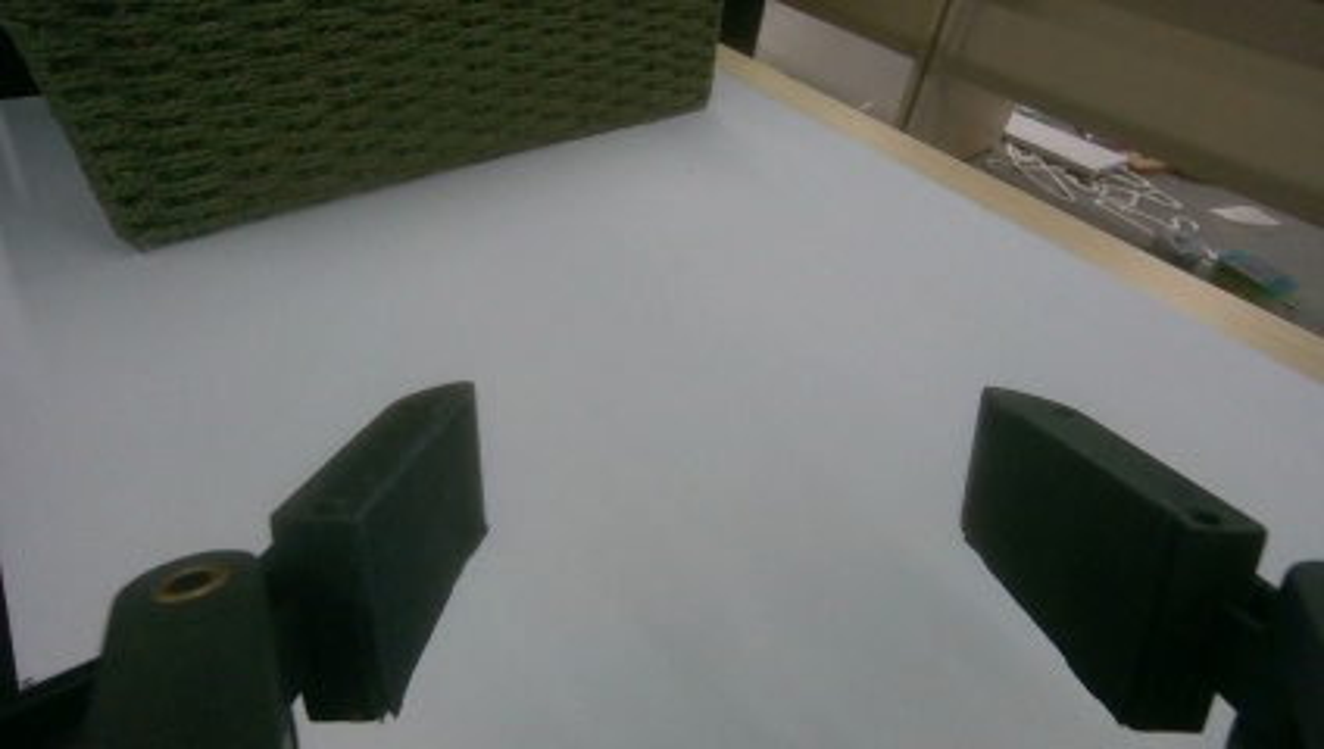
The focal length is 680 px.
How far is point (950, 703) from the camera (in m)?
0.200
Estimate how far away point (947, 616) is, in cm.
22.2
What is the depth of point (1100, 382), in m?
0.315
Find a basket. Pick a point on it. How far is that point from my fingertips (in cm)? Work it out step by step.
Where the fingertips would meet: pixel (714, 427), depth ≈ 11.2 cm
Basket: pixel (245, 107), depth ≈ 31.0 cm
Ahead = object depth − fingertip depth = 31.0 − 11.2 = 19.8 cm
Right of the fingertips ≈ -20.0 cm
Down from the fingertips ≈ -13.3 cm
Straight-line distance = √(ahead² + right² + down²) = √(19.8² + (-20.0)² + (-13.3)²) = 31.1 cm
